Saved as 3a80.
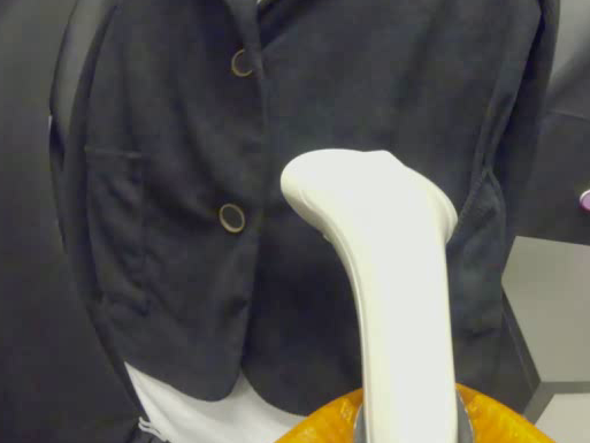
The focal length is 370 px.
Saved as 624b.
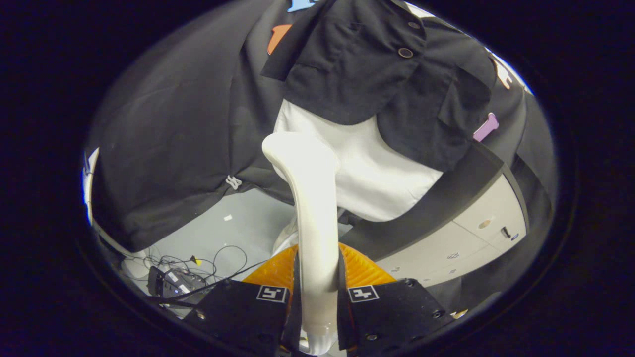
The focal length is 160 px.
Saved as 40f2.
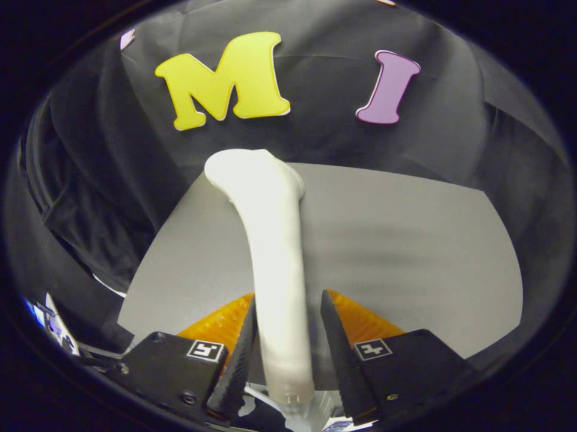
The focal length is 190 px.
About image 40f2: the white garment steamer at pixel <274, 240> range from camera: 0.148 meters
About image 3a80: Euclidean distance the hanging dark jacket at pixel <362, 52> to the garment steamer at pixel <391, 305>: 0.206 meters
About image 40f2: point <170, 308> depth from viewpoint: 0.138 meters
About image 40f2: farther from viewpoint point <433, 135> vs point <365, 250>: Point <433, 135>
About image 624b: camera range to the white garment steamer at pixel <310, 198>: 0.123 meters
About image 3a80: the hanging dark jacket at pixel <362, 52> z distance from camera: 0.234 meters
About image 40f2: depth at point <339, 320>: 0.091 meters
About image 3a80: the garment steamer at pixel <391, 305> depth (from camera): 0.116 meters
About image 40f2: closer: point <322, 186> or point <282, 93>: Point <322, 186>
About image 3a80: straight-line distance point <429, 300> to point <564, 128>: 0.726 meters
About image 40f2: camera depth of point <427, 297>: 0.119 meters
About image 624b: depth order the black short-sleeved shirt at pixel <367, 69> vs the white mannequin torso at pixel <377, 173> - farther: The white mannequin torso
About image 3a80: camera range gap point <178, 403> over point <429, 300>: 0.211 meters
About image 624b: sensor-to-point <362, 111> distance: 0.183 meters
